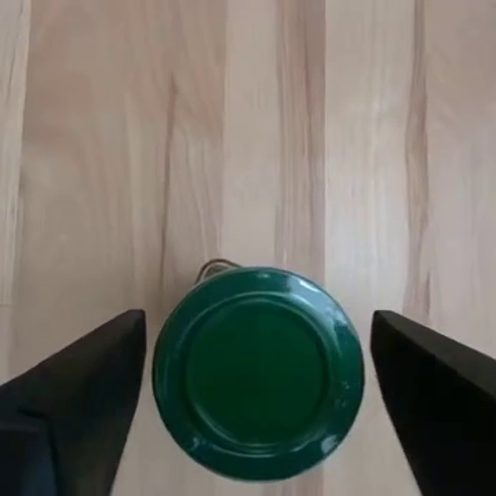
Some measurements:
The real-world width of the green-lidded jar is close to 4 centimeters.
